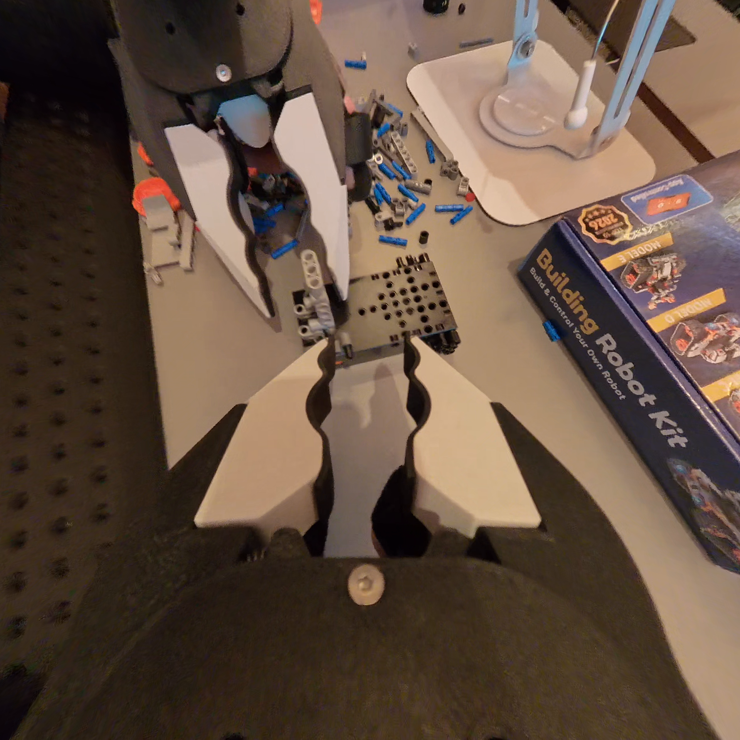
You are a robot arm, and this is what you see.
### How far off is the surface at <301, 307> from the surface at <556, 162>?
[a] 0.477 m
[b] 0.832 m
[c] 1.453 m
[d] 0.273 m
[d]

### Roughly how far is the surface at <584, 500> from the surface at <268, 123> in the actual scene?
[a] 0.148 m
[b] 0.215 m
[b]

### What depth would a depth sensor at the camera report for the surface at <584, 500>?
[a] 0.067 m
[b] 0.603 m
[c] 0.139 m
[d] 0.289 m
[a]

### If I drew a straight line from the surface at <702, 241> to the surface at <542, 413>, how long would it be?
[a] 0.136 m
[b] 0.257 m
[a]

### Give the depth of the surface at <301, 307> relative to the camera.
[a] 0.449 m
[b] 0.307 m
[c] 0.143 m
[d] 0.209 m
[d]

